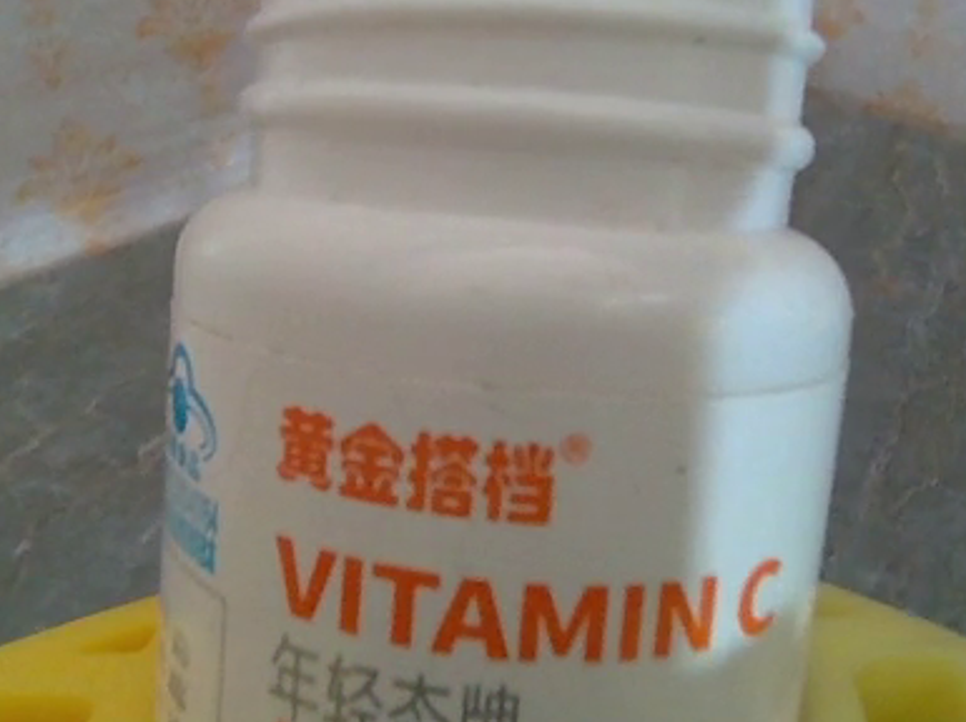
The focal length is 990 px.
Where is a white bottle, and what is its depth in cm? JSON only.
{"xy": [508, 337], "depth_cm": 5.1}
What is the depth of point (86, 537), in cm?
31.0
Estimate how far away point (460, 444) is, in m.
0.051
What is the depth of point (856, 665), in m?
0.067
